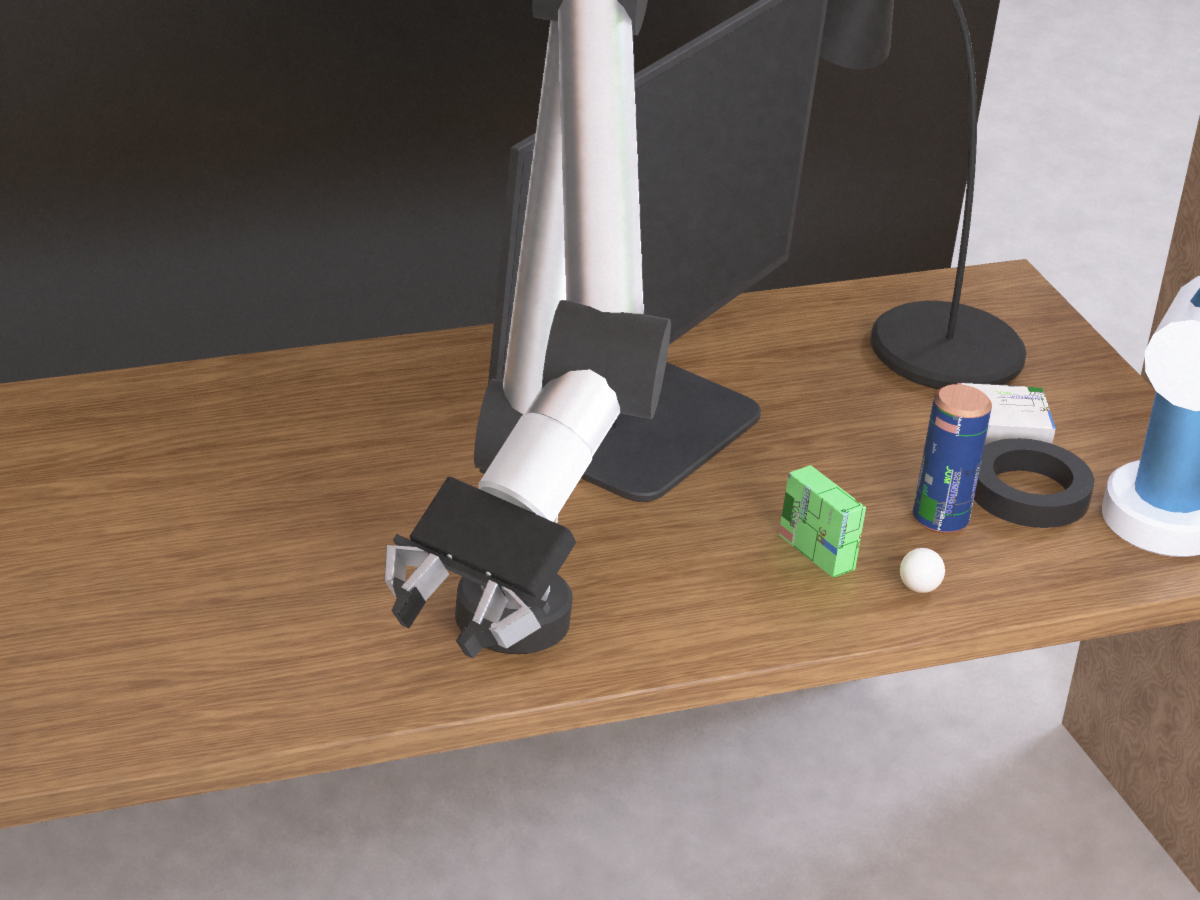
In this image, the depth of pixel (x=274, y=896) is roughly 3.43 m.
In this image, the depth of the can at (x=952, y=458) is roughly 2.88 m.
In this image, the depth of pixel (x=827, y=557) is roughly 2.85 m.
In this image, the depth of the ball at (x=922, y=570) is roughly 2.82 m.
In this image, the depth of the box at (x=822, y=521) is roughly 2.84 m.
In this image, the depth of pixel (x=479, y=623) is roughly 2.25 m.
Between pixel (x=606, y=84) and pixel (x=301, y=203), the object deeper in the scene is pixel (x=301, y=203).
